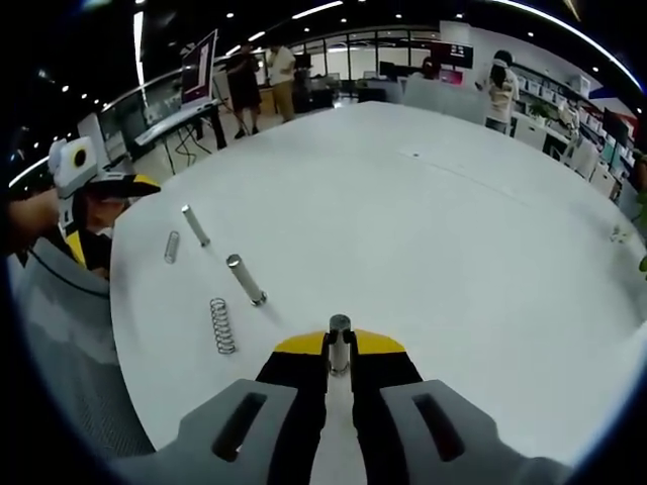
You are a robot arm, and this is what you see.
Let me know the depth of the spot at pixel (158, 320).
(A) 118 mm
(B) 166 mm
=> B
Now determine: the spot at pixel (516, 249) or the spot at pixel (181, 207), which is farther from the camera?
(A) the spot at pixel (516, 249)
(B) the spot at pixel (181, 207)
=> B
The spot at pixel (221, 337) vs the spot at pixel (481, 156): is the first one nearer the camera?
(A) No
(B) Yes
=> B
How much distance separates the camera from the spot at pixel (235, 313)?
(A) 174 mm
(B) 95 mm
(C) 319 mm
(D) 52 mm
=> A
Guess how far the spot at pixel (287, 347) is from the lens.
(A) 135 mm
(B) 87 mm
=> B
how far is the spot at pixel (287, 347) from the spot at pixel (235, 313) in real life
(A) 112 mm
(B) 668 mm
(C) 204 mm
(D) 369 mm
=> A
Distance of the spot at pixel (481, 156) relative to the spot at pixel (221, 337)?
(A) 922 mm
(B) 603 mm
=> B
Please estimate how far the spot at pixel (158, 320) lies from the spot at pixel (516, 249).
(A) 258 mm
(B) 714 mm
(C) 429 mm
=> C
